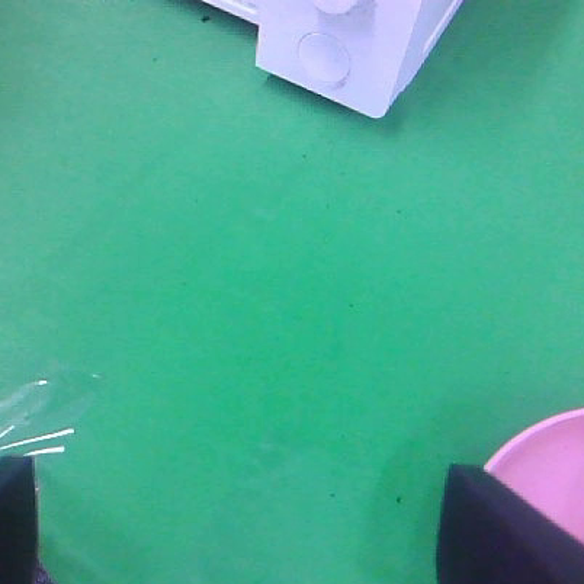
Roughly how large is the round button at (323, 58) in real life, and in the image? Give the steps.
Physical span ≈ 3.2 cm
Opposite edges: (299, 58), (349, 58)
Span in the image = 349 - 299 = 50 px
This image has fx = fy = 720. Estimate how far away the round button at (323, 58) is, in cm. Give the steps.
Distance from the camera = focal length · physical span / span in the image = 720 · 3.2 / 50 = 46.1 cm
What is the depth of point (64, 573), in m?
0.35
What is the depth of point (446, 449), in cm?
37.9
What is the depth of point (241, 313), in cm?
41.0
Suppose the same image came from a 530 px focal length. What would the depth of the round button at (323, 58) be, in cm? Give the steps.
Distance from the camera = focal length · physical span / span in the image = 530 · 3.2 / 50 = 33.9 cm
